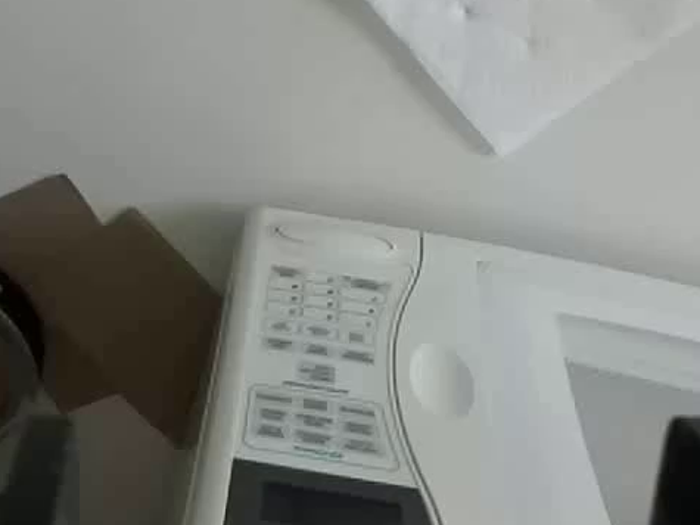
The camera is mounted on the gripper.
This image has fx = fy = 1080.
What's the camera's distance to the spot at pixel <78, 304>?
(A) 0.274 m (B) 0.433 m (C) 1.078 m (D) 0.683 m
(D)

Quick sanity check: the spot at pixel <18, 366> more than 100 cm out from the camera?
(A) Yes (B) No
(B)

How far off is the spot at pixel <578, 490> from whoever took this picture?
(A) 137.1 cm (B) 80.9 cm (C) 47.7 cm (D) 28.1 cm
(C)

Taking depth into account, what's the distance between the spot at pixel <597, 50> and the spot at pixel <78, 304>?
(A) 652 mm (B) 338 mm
(B)

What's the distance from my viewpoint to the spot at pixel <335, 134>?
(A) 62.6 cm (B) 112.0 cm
(A)

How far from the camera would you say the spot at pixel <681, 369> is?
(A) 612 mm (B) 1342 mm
(A)

